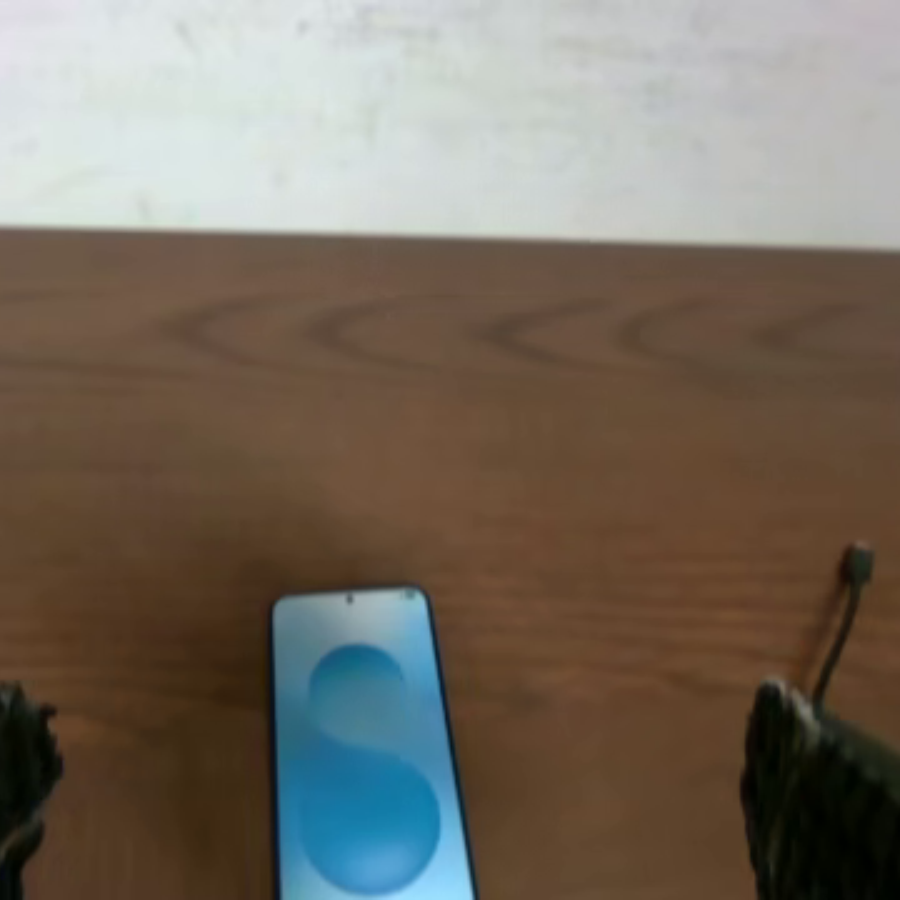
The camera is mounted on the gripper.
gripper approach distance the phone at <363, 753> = 17.5 centimetres.
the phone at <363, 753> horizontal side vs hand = Left.
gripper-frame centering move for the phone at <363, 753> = Left by 1.7 centimetres, down by 18.8 centimetres.
